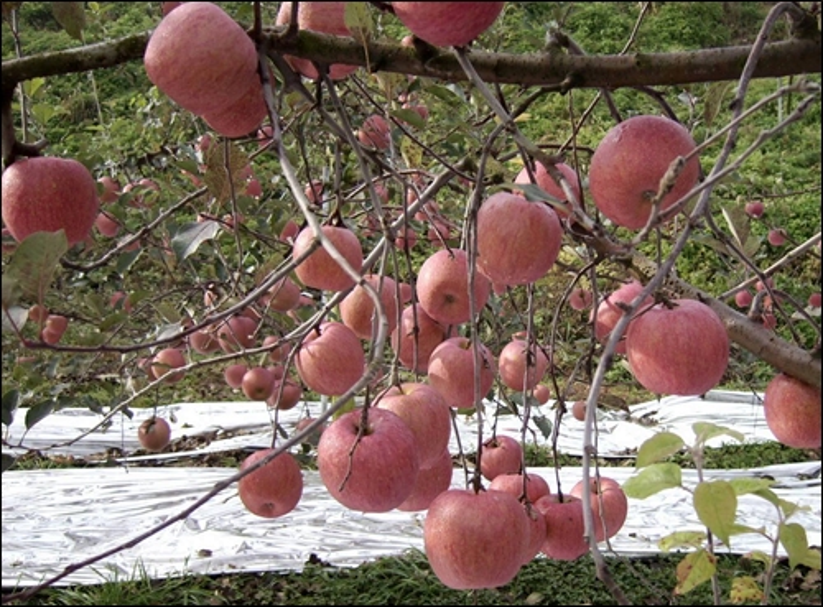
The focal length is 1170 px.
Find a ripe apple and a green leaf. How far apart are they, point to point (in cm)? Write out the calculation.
Ripe apple: pixel (639, 168), depth ≈ 95.2 cm
Green leaf: pixel (716, 507), depth ≈ 91.0 cm
Gap across the image ≈ 27.3 cm
Depth gap = 95.2 - 91.0 = 4.2 cm
Straight-line distance = sqrt(gap across the image^2 + depth gap^2) = sqrt(27.3^2 + 4.2^2) = 27.6 cm
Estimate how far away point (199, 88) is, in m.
0.924
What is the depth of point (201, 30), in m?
0.920
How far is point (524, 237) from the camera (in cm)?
98.9
